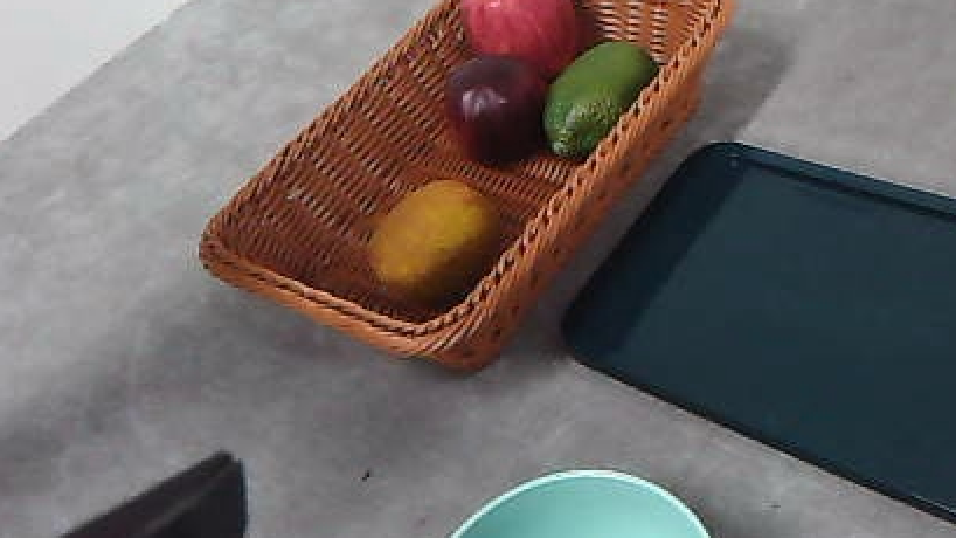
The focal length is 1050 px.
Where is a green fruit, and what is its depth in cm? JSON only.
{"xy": [601, 94], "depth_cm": 58.0}
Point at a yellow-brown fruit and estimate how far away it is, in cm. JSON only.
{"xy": [438, 237], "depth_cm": 54.0}
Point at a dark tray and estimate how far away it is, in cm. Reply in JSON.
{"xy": [887, 330], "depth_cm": 49.3}
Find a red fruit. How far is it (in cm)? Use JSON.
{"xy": [524, 12], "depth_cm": 62.4}
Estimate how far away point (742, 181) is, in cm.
58.5
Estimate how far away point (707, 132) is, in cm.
62.6
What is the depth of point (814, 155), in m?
0.59
